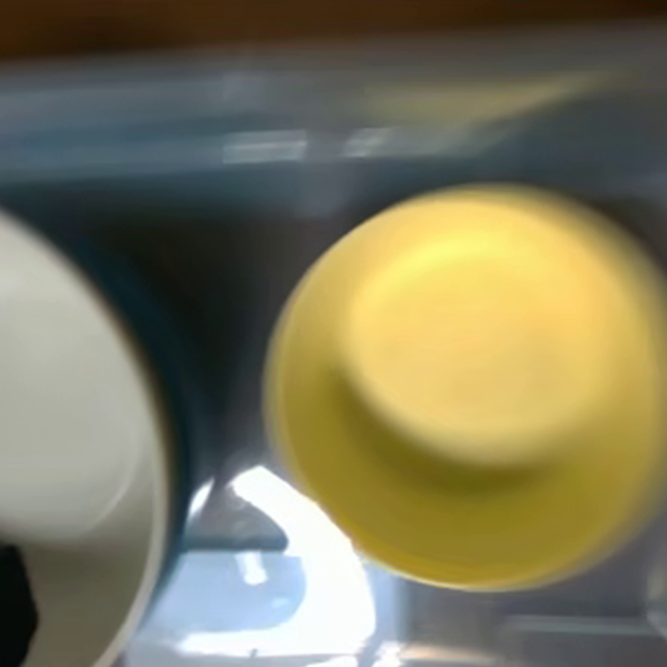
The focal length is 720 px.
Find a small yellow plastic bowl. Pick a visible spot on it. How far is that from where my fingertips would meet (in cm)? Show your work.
Where the fingertips would meet: pixel (356, 609), depth ~ 9.5 cm
Small yellow plastic bowl: pixel (484, 380), depth ~ 25.8 cm
Ahead = object depth - fingertip depth = 25.8 - 9.5 = 16.3 cm
Right of the fingertips ~ 4.6 cm
Down from the fingertips ~ -2.2 cm
Distance = sqrt(ahead**2 + right**2 + down**2) = sqrt(16.3**2 + 4.6**2 + (-2.2)**2) = 17.1 cm
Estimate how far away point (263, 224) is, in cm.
28.8
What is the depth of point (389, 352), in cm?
25.6
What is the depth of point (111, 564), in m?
0.27
